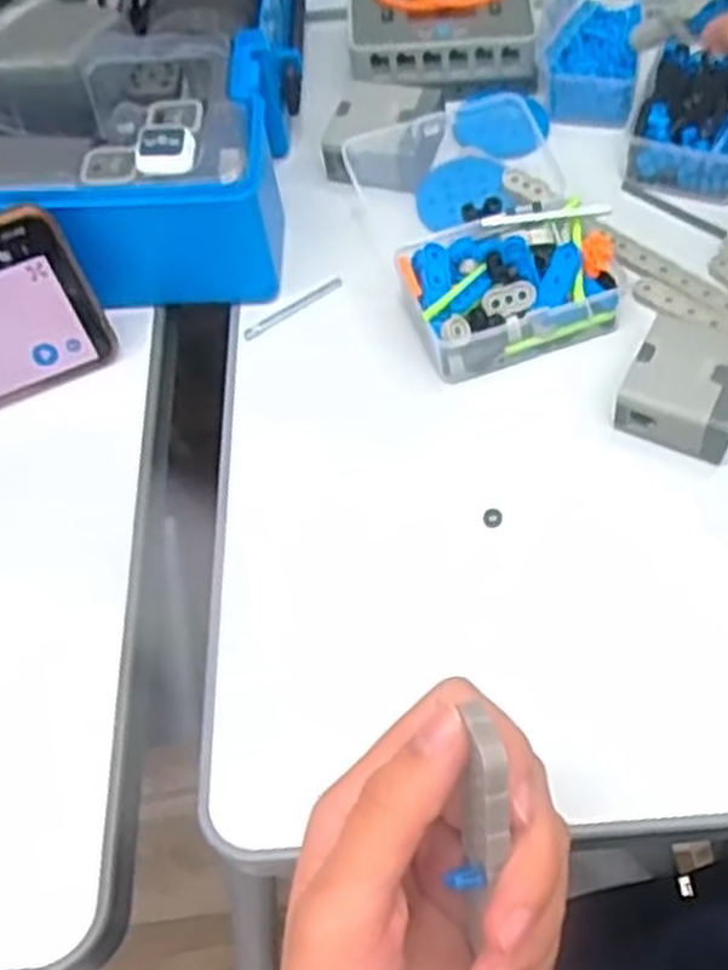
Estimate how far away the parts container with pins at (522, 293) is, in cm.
44.5
